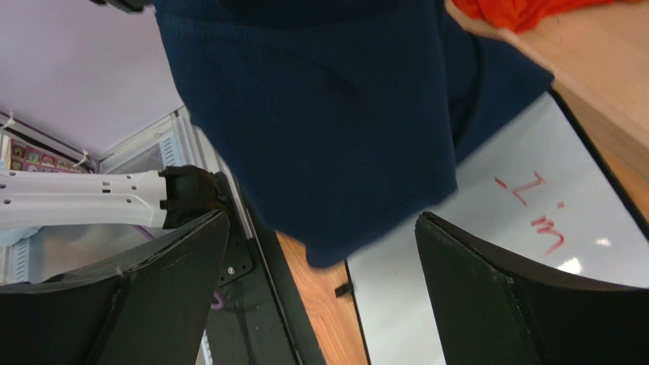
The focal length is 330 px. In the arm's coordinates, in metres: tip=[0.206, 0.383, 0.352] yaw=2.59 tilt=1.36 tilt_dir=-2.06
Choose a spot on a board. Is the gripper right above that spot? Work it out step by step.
Board: at (537, 201)
Where the gripper would land: (383, 297)
Gap right in the picture ≈ 0.148 m
Gap up in the picture ≈ 0.058 m
Picture right, in the arm's axes = (cos(yaw), sin(yaw)) = (cos(2.59), sin(2.59)) = (-0.852, 0.524)
Picture up, in the arm's axes = (-sin(yaw), cos(yaw)) = (-0.524, -0.852)
Move = gap right × picture right + gap up × picture up = 0.148 × (-0.852, 0.524) + 0.058 × (-0.524, -0.852) = (-0.156, 0.028) m
Goal = tip + move = (0.206, 0.383) + (-0.156, 0.028) = (0.050, 0.411) m
Distance to move = √((-0.156)² + 0.028²) = 0.158 m
Lined up (within 0.02 m)? 0.158 ≥ 0.02, so no
